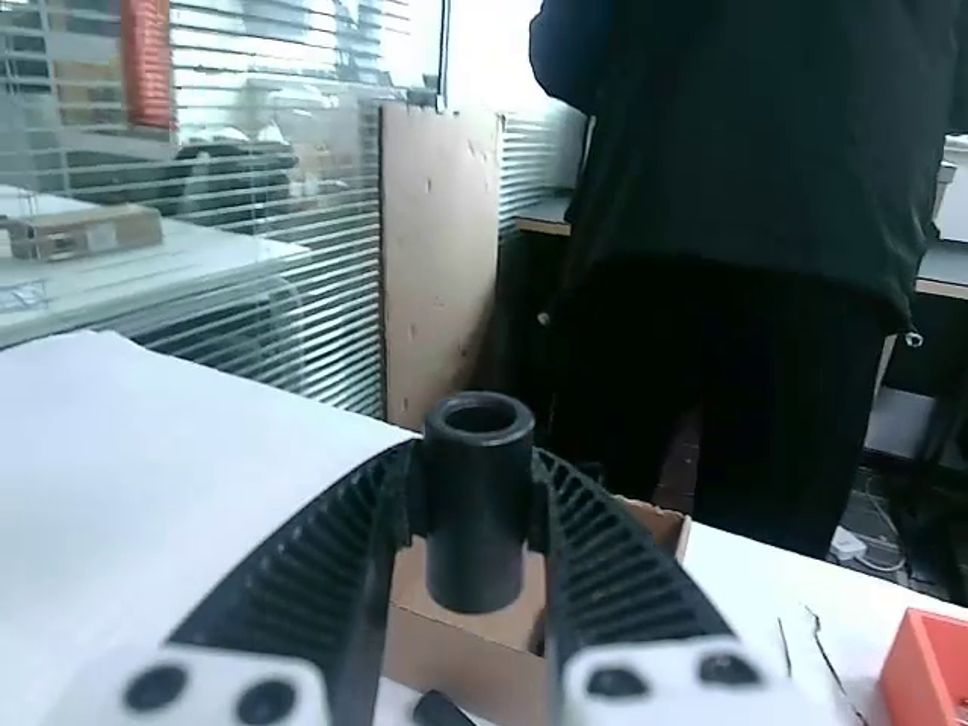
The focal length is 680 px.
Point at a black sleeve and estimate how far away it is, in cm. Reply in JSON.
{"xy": [478, 499], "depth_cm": 13.1}
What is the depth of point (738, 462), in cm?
87.9
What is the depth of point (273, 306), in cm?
103.2
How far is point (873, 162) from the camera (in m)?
0.694
